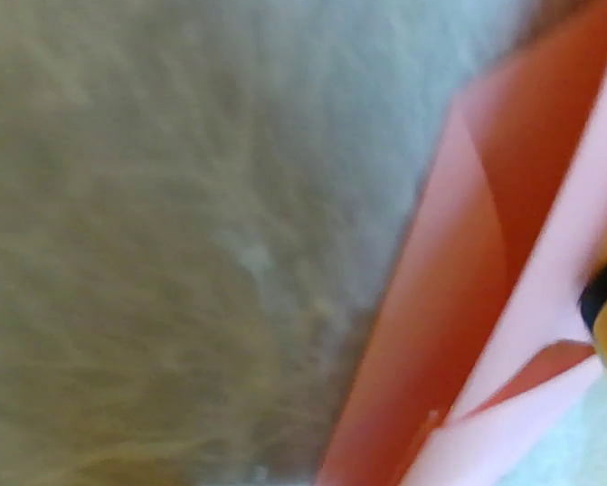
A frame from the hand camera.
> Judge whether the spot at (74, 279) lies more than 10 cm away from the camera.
No.
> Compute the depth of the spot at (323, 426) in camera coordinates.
About 9.4 cm.
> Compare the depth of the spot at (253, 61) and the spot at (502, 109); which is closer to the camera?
The spot at (253, 61).
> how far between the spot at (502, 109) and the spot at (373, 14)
About 2.9 cm.
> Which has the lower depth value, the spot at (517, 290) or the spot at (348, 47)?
The spot at (348, 47).
